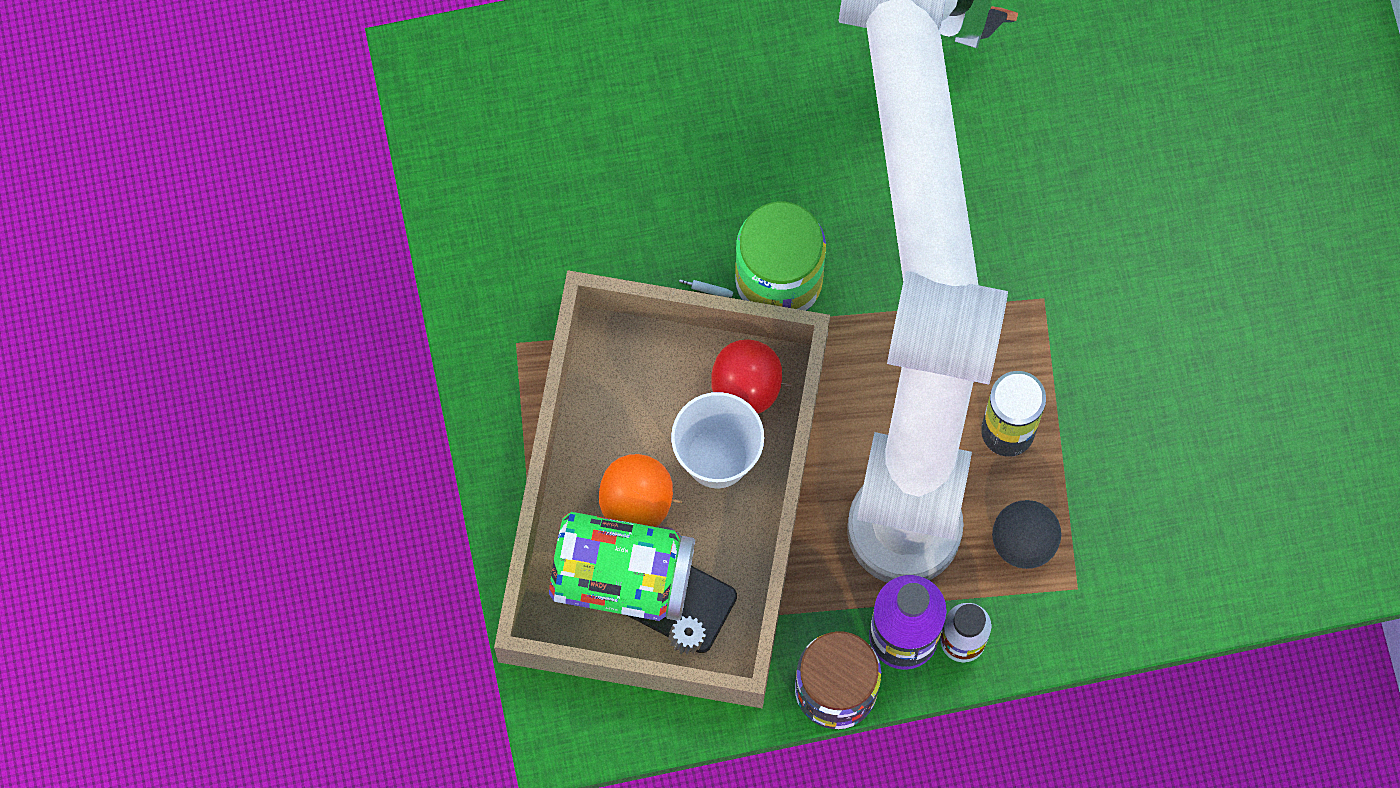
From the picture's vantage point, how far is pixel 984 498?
3.788 m

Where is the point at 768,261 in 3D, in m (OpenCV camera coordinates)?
(0.066, -0.127, 3.714)

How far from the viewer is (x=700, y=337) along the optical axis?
12.558 feet

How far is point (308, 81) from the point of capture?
4.735m

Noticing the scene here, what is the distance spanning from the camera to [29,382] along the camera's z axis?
4.637 metres

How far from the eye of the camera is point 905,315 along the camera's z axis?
11.102 ft

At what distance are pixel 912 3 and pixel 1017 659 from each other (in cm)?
66.8

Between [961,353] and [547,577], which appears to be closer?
[961,353]

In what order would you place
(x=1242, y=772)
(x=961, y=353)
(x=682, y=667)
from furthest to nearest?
(x=1242, y=772) → (x=682, y=667) → (x=961, y=353)

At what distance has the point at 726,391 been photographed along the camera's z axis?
147.67 inches

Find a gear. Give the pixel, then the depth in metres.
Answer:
[687,635], 3.737 metres

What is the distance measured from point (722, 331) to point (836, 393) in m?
0.129

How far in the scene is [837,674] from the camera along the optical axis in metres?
3.639

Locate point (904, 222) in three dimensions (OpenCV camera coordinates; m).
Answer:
(0.182, -0.153, 3.440)

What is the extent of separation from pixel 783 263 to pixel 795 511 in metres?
0.238

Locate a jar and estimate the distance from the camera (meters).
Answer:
(621, 567), 3.638 meters

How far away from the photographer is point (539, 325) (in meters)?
3.834

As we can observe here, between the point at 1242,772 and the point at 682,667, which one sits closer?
the point at 682,667

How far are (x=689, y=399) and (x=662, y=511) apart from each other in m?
0.145
